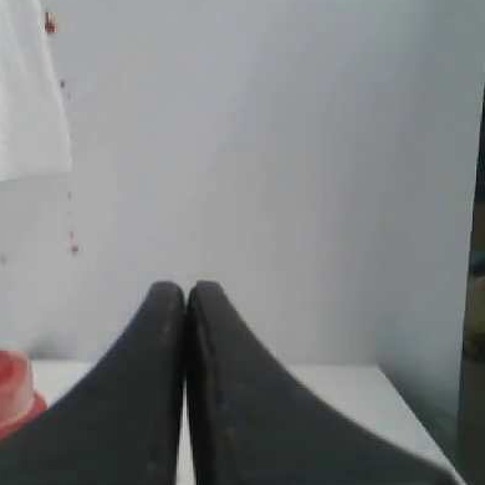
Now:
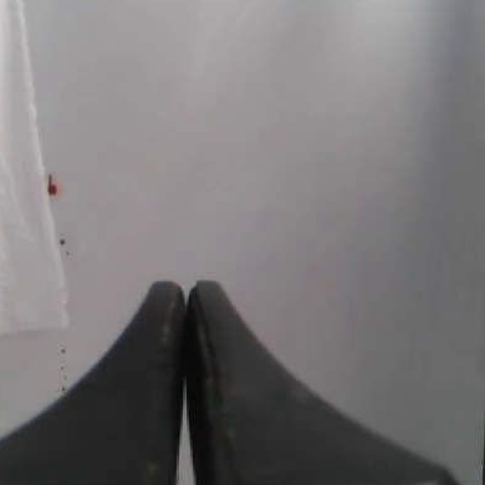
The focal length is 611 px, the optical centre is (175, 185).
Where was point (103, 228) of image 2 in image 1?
[104, 70]
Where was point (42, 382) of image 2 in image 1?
[50, 224]
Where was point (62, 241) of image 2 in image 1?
[63, 84]
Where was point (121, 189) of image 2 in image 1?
[120, 29]
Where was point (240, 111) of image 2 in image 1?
out of view
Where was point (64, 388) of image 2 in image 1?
[71, 230]
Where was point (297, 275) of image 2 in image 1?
[298, 114]
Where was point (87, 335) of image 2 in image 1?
[92, 178]
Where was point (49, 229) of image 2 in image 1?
[49, 72]
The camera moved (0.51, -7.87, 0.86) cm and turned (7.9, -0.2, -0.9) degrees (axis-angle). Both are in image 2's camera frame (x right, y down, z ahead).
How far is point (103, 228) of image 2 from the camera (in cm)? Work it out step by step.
In image 1: (104, 70)
Lens distortion: small
Without the rotation = (104, 70) rotated by (-7.9, 0.2, 0.9) degrees = (108, 155)
Disparity in y = 155 - 228 = -73 px
Pixels from centre = 155 - 185 = -30 px
Depth = (focal length · move down - pixels from centre · move ahead) / disparity = (611 · (-7.87) - (-30) · 0.86) / (-73) = (-4808.57 - (-25.8)) / (-73) = -4782.77 / (-73) = 65.5 cm
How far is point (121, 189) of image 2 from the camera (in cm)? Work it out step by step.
In image 1: (120, 29)
Lens distortion: small
Without the rotation = (120, 29) rotated by (-7.9, 0.2, 0.9) degrees = (125, 115)
Disparity in y = 115 - 189 = -74 px
Pixels from centre = 115 - 185 = -70 px
Depth = (focal length · move down - pixels from centre · move ahead) / disparity = (611 · (-7.87) - (-70) · 0.86) / (-74) = (-4808.57 - (-60.2)) / (-74) = -4748.37 / (-74) = 64.2 cm
